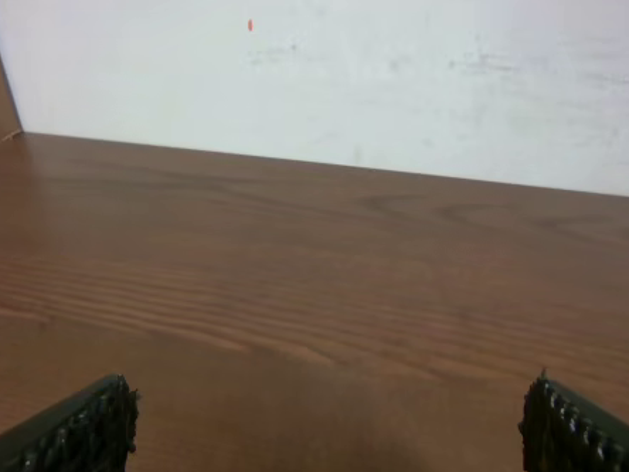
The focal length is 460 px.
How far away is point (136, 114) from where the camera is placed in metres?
0.632

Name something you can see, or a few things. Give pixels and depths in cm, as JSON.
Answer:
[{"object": "white wall", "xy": [415, 68], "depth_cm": 53.9}]

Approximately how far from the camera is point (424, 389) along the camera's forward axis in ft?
0.993

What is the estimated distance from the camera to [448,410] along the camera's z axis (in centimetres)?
28.9

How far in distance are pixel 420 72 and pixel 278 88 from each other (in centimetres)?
17.5

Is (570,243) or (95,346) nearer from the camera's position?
(95,346)

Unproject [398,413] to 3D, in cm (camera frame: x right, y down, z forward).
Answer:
(5.3, 11.1, 28.6)

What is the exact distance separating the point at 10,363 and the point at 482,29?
53.8 cm

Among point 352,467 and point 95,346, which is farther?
point 95,346

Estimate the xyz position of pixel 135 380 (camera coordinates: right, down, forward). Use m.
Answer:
(-0.117, 0.094, 0.304)

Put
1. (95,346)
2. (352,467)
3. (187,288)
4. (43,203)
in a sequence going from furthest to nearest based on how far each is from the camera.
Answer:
(43,203) > (187,288) > (95,346) > (352,467)

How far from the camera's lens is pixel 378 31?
1.726ft

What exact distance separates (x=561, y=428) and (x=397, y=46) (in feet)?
1.709

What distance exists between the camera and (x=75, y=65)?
2.014 ft

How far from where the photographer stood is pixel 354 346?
13.17 inches

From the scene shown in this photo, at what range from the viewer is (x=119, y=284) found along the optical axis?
1.276ft

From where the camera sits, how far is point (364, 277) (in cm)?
40.7

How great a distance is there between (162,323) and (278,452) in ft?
0.462
